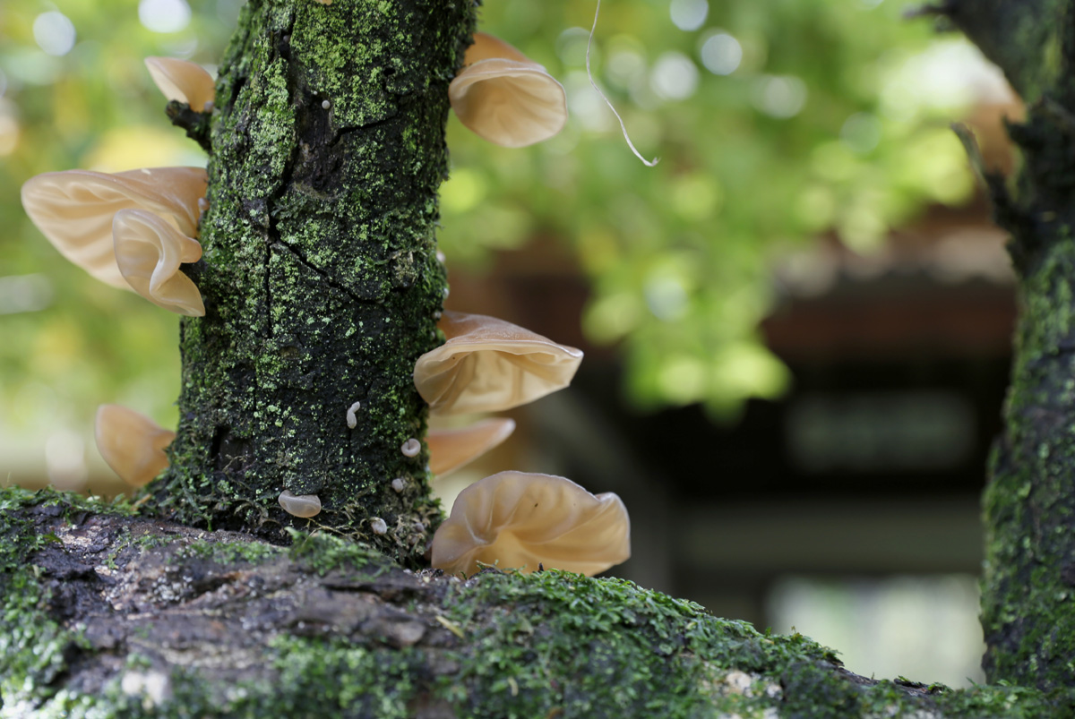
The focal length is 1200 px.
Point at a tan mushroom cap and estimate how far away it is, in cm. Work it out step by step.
Pixel: (533, 526)
Edges: (436, 530), (630, 526)
Size in pixels = sqrt((630 - 436)^2 + (530 - 526)^2) = 194 px
Actual size ≈ 4.8 cm
Distance from the camera = focal length * actual size / size in pixels = 1200 * 4.8 / 194 = 29.7 cm
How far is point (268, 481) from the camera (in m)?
0.288
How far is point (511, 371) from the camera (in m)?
0.330
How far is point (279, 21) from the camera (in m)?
0.294
